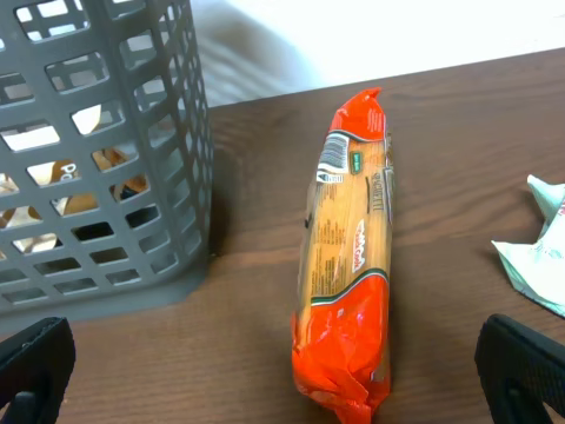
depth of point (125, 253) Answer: Approx. 25.4 centimeters.
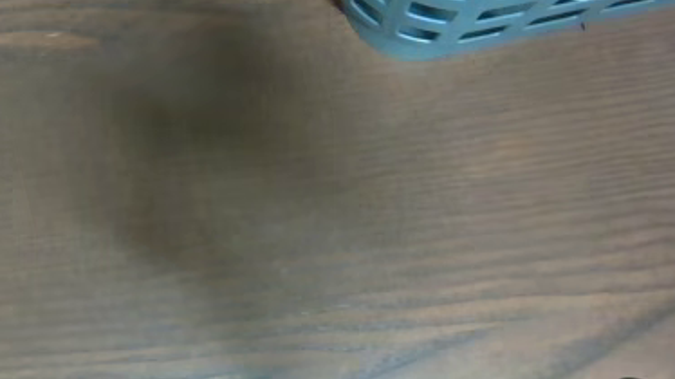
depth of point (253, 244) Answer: Approx. 29.0 centimeters.
